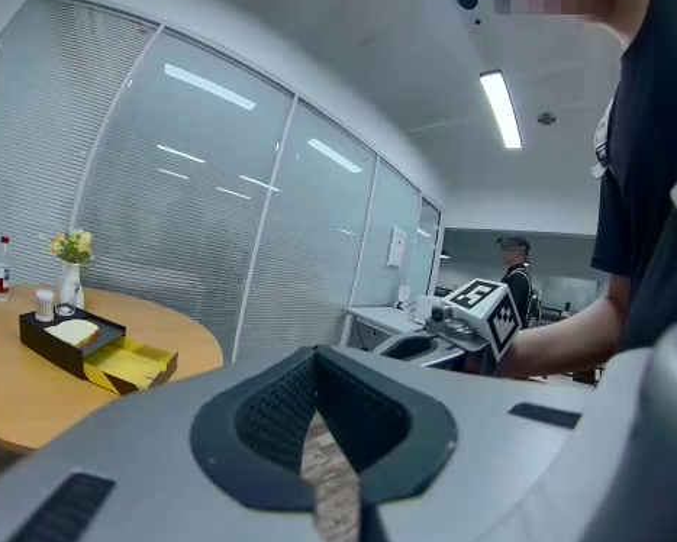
<question>Quick one: depth of the spot at pixel (x=187, y=341)?</question>
<answer>0.73 metres</answer>
<question>Can you tell me which is farther away, the spot at pixel (x=318, y=165) or the spot at pixel (x=473, y=322)?</question>
<answer>the spot at pixel (x=318, y=165)</answer>
<question>Depth reading at the spot at pixel (x=334, y=331)?</question>
<answer>2.13 metres</answer>
